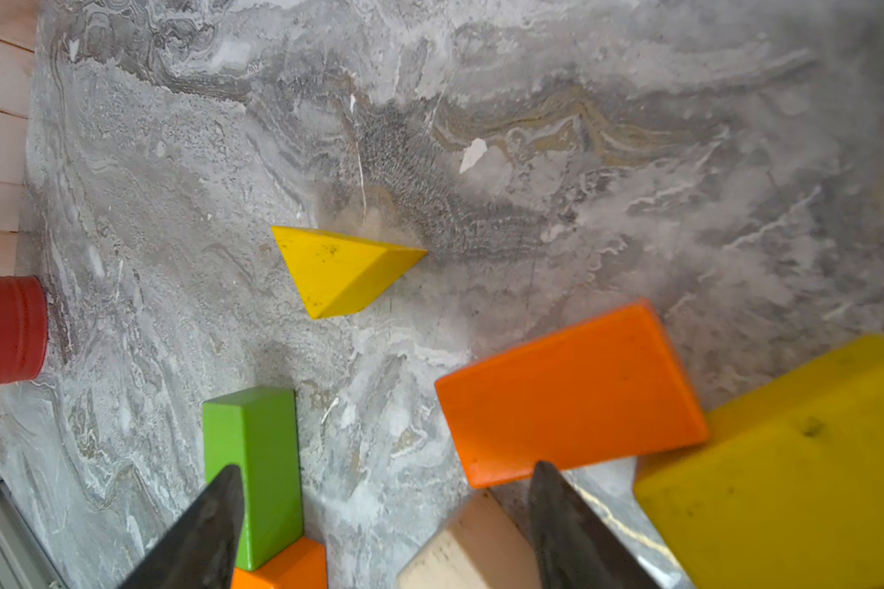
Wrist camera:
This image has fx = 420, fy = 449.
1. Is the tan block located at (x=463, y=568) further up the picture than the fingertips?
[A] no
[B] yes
[A] no
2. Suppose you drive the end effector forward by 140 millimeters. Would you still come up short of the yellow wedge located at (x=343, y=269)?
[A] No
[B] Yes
[A] No
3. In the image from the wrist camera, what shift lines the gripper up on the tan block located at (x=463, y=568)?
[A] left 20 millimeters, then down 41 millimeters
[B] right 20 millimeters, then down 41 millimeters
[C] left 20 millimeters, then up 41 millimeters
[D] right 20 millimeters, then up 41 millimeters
[B] right 20 millimeters, then down 41 millimeters
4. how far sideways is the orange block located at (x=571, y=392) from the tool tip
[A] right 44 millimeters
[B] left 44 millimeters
[A] right 44 millimeters
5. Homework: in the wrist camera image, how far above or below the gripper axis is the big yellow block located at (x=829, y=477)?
Up 16 millimeters
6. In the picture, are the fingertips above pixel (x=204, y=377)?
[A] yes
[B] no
[B] no
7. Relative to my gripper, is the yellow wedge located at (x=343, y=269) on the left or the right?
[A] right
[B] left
[B] left
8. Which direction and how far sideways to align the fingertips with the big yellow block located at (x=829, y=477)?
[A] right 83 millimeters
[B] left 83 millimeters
[A] right 83 millimeters
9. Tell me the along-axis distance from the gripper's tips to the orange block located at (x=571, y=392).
16 millimeters
